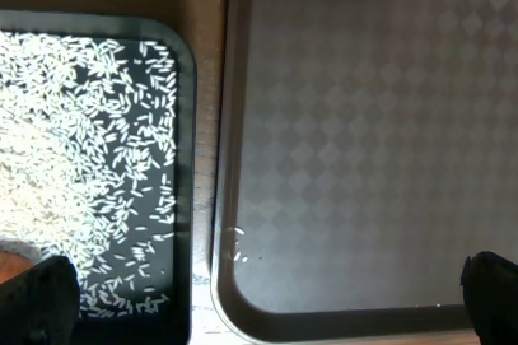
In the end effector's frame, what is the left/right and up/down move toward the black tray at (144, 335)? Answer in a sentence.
Centering the claw on the black tray at (144, 335) means moving it 7.4 cm left and 14.8 cm down.
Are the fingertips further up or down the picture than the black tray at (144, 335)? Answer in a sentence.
In the picture, the fingertips appear further up.
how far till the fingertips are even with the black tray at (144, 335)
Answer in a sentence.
Looking down the gripper's axis, the fingertips are behind the black tray at (144, 335) by 9.7 cm.
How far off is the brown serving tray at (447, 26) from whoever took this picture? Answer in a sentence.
The brown serving tray at (447, 26) has a depth from the camera of 26.4 cm.
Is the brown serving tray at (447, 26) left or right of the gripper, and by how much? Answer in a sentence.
The left-right offset of the brown serving tray at (447, 26) with respect to the end effector is 11.5 cm right.
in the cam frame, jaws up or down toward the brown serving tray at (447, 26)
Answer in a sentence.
In image space, the end effector points at the brown serving tray at (447, 26) after moving up.
